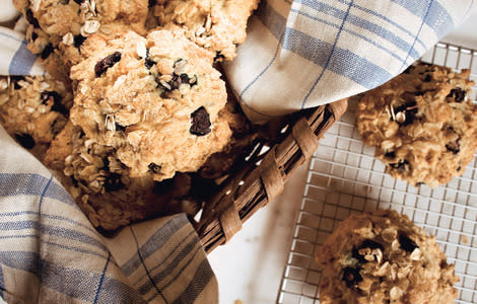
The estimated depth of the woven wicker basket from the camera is 33.0 centimetres.
